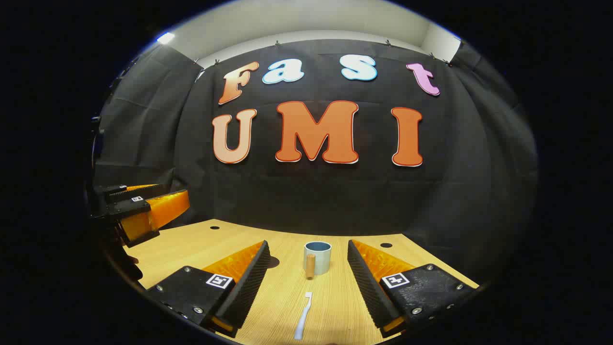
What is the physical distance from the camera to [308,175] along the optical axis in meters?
0.63

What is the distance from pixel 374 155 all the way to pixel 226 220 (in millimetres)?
803

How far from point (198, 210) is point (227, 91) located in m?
0.75

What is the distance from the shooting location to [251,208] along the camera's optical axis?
681 mm

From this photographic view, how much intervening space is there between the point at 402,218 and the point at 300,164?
0.54 meters

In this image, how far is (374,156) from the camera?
1.879 feet

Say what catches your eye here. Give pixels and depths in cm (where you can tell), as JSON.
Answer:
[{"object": "toothbrush", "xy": [303, 316]}, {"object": "cup", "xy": [318, 257], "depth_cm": 31.8}]

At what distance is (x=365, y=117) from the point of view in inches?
22.02

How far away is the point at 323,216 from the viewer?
63.5cm

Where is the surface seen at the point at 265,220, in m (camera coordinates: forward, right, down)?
(0.676, -0.192, 0.252)

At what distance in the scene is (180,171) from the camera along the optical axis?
0.62m

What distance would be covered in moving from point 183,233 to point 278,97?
30.99 inches

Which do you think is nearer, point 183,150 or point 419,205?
point 419,205

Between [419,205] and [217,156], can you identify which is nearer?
[419,205]

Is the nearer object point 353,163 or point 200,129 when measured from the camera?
point 353,163

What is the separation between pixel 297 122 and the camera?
60.2 cm

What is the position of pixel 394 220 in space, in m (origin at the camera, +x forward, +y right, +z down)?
(0.586, 0.395, 0.240)

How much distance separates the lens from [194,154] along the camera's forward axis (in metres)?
0.67
